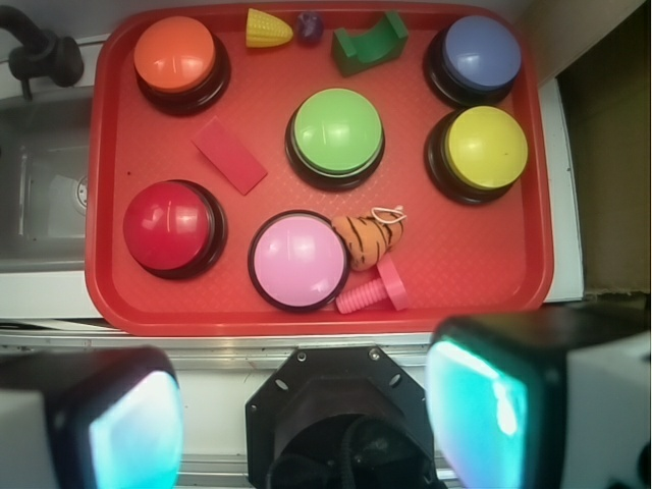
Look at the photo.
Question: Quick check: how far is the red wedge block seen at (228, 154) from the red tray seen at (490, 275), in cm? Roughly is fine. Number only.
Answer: 25

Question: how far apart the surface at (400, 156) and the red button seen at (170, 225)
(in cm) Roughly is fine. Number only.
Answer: 20

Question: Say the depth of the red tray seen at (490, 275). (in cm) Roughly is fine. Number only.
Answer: 29

